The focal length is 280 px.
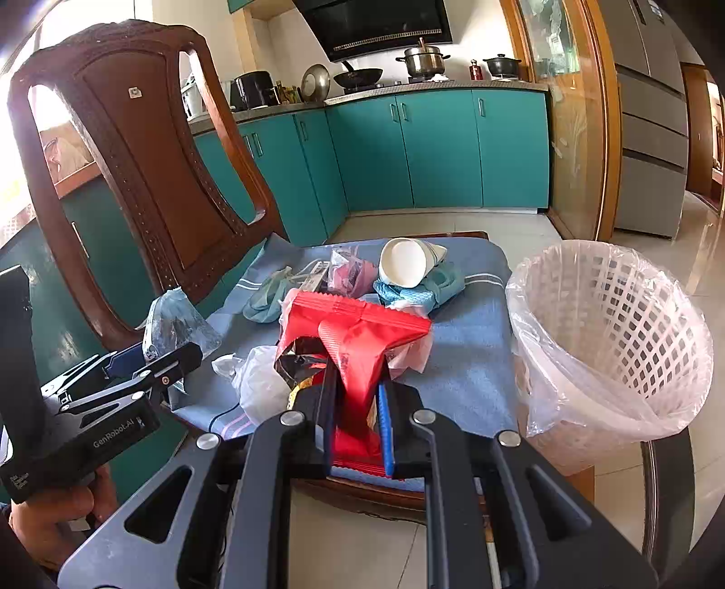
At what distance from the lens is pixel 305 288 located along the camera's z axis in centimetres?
35.8

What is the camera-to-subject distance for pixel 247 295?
0.460m

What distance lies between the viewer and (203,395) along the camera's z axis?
0.282m

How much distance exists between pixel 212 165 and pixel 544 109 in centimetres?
157.0

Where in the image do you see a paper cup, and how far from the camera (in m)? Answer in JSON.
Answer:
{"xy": [403, 267], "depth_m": 0.292}

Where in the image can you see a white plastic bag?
(258, 376)

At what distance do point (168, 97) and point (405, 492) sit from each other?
602 millimetres

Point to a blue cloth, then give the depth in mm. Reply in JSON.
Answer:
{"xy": [421, 290], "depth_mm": 296}

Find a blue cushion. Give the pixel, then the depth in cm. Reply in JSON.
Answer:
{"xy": [461, 344], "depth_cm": 26.8}

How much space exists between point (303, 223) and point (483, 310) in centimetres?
110.9

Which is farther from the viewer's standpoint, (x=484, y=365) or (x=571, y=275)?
(x=571, y=275)

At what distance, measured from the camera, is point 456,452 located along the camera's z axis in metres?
0.061

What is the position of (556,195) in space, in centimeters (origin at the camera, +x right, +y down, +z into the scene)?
(109.2, -54.7, 118.6)

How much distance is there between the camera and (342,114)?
53.16 inches

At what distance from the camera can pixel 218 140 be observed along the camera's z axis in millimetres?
710

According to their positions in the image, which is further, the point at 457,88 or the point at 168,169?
the point at 457,88

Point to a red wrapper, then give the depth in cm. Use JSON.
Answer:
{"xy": [357, 330], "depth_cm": 11.5}

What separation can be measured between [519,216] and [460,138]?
562mm

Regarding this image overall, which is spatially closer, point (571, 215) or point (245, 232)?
point (245, 232)

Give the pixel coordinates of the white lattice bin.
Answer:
[611,344]

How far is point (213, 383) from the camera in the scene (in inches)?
11.78

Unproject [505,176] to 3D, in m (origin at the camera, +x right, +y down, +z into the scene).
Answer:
(0.818, -0.662, 1.309)

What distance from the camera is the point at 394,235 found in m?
1.463
